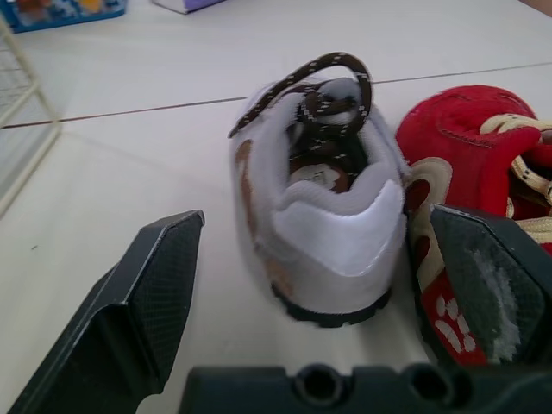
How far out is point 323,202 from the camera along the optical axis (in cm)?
9.5

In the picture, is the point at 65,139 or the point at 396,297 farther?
the point at 65,139

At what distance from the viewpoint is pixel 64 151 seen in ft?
0.660

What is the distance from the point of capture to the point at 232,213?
0.163m

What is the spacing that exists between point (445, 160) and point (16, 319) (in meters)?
0.176

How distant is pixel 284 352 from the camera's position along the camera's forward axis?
0.119 meters

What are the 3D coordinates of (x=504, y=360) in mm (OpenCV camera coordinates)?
(46, 32, 68)

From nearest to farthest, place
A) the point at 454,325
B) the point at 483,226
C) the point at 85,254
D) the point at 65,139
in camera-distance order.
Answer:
the point at 483,226, the point at 454,325, the point at 85,254, the point at 65,139

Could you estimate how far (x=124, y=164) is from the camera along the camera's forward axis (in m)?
0.192

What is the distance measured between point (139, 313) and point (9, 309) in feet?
0.364

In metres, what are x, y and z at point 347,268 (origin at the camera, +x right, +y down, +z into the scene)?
(0.021, 0.019, 0.104)

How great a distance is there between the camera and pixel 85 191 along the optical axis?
0.178 meters

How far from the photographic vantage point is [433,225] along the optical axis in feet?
0.332

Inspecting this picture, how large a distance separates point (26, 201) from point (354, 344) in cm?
17.6

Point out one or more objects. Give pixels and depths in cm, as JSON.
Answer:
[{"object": "red shoe", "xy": [470, 165], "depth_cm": 11.0}]

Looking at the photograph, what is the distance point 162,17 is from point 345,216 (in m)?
0.358

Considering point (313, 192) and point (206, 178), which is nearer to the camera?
point (313, 192)

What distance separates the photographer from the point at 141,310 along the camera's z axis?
64 millimetres
